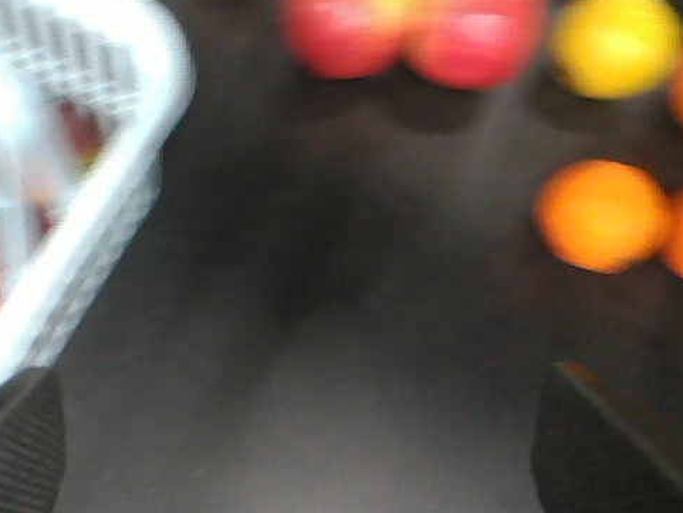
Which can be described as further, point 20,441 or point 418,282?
point 418,282

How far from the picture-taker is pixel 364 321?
48.6 centimetres

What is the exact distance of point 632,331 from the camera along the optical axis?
0.52 metres

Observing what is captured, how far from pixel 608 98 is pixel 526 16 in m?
0.13

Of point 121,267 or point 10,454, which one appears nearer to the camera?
point 10,454

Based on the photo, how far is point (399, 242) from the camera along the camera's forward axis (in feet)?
1.68

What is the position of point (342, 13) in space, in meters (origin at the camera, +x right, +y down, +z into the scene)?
(0.001, -0.168, 0.487)

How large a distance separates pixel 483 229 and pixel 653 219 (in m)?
0.11

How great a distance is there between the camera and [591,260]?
1.620 feet

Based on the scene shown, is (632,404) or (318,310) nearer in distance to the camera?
(632,404)

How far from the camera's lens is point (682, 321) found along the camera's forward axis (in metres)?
0.53

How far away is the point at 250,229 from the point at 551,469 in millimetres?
405

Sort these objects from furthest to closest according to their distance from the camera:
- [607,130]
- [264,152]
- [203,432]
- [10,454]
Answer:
[607,130] > [264,152] > [203,432] > [10,454]

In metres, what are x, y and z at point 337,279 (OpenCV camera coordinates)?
(-0.003, 0.016, 0.494)

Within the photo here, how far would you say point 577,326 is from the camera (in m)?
0.51

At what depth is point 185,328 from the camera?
0.46 m

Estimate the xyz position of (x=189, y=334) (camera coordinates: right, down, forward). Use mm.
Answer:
(-100, 52, 462)

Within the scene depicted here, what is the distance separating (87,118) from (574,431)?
396mm

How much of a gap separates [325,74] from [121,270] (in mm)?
211

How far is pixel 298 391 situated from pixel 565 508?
1.186ft

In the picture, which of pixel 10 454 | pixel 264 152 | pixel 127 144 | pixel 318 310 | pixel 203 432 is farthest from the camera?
pixel 264 152

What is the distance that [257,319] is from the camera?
47.4cm

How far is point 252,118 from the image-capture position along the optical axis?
0.53 m
